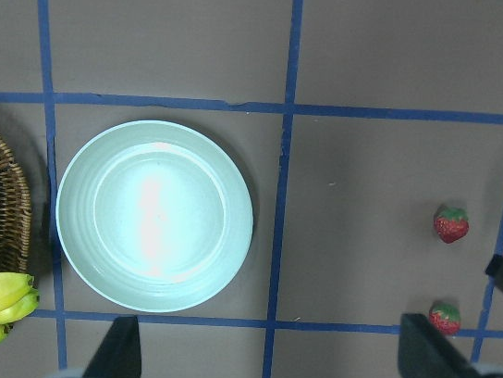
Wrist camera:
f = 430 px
Suppose the plate at [154, 210] gets flicked horizontally so it crosses the whole picture before leaving. Does it go right or left?
Right.
To slide the strawberry at [450, 220] toward the centre of the photo, which side of it should I push, right or left?
Right.
For the shortest reach from an image edge to the plate at [154, 210], should the arm enter from the left or right edge?
Left.
Taking rightward in the camera view as positive, is the sideways position of the strawberry at [450, 220] minus that of the gripper negative or positive?
Positive.
